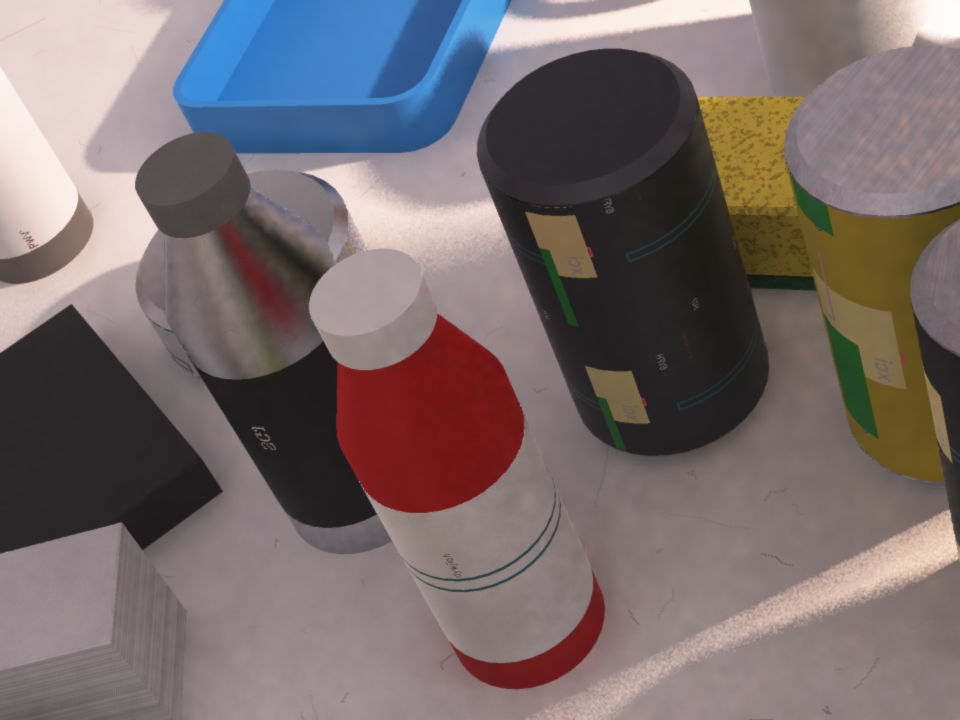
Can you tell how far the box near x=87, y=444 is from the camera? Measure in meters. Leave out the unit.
0.644

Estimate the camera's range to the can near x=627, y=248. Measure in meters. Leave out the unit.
0.516

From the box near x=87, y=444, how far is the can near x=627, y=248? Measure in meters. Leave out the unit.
0.231

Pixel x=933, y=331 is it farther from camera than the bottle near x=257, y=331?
No

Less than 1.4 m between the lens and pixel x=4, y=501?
Yes

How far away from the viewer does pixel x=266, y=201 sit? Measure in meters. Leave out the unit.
0.529

